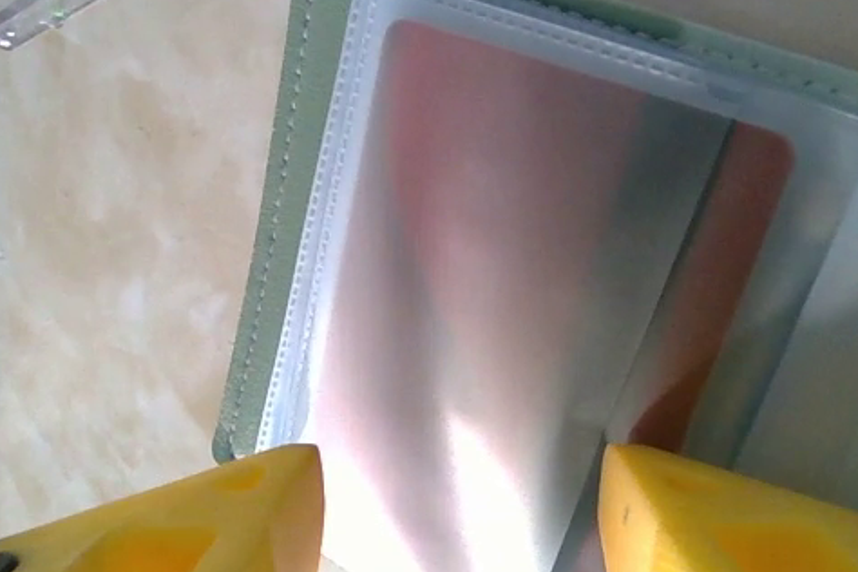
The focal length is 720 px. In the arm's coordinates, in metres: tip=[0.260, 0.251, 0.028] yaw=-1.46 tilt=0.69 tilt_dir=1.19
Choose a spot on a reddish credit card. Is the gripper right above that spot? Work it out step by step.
Reddish credit card: pixel (480, 295)
Spot straight below the gripper: (503, 454)
Error right in the image ≈ -0.004 m
Error up in the image ≈ 0.023 m
Image right, in the arm's axes = (cos(yaw), sin(yaw)) = (cos(-1.46), sin(-1.46)) = (0.111, -0.994)
Image up, in the arm's axes = (-sin(yaw), cos(yaw)) = (0.994, 0.111)
Move = error right · image right + error up · image up = -0.004 · (0.111, -0.994) + 0.023 · (0.994, 0.111) = (0.022, 0.007) m
Target = tip + move = (0.260, 0.251) + (0.022, 0.007) = (0.282, 0.258) m
Distance to move = √(0.022² + 0.007²) = 0.023 m
Lined up (within 0.02 m)? 0.023 ≥ 0.02, so no
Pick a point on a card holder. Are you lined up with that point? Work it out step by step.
Card holder: pixel (290, 187)
Spot straight below the gripper: (503, 454)
Error right in the image ≈ -0.042 m
Error up in the image ≈ 0.036 m
Image right, in the arm's axes = (cos(yaw), sin(yaw)) = (cos(-1.46), sin(-1.46)) = (0.111, -0.994)
Image up, in the arm's axes = (-sin(yaw), cos(yaw)) = (0.994, 0.111)
Move = error right · image right + error up · image up = -0.042 · (0.111, -0.994) + 0.036 · (0.994, 0.111) = (0.031, 0.046) m
Target = tip + move = (0.260, 0.251) + (0.031, 0.046) = (0.291, 0.297) m
Distance to move = √(0.031² + 0.046²) = 0.055 m
Lined up (within 0.02 m)? 0.055 ≥ 0.02, so no
